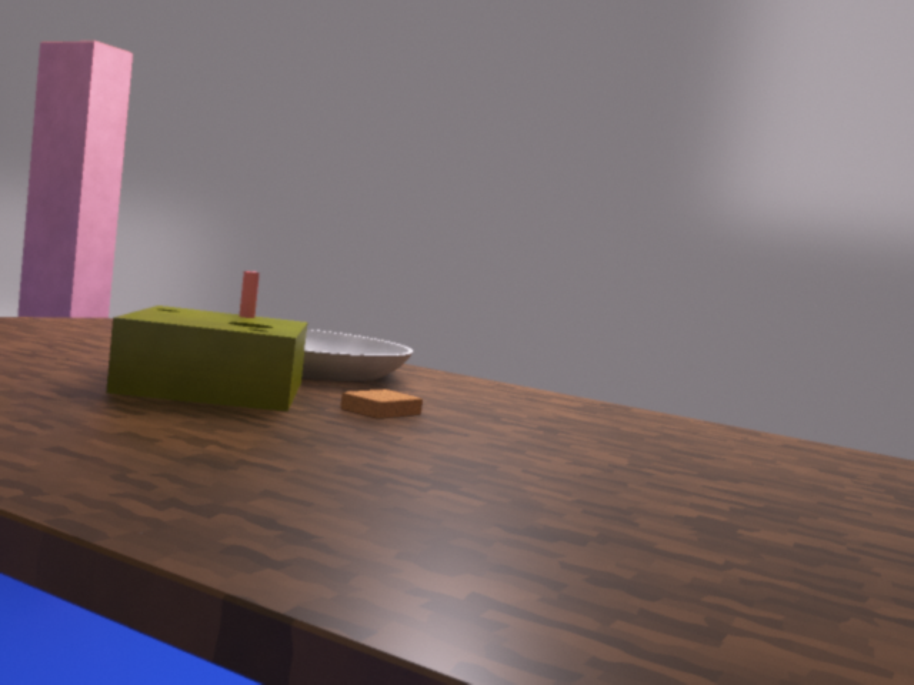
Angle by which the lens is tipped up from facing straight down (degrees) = 85
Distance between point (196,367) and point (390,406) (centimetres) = 16
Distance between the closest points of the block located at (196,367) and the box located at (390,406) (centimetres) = 4
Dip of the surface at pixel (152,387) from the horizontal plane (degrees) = 90
